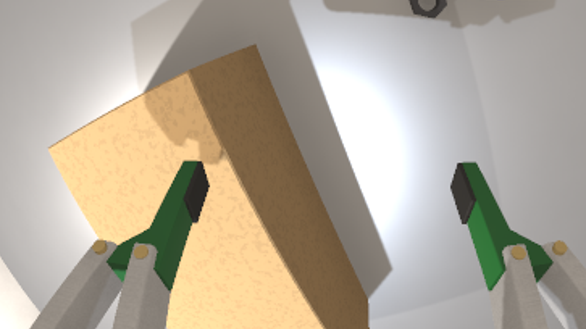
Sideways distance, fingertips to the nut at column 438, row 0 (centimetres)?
right 6.2

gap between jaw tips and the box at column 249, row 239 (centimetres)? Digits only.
5.1

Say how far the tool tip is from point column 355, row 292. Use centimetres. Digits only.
16.0

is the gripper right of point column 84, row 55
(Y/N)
Y.

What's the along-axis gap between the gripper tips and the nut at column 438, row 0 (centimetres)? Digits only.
10.7

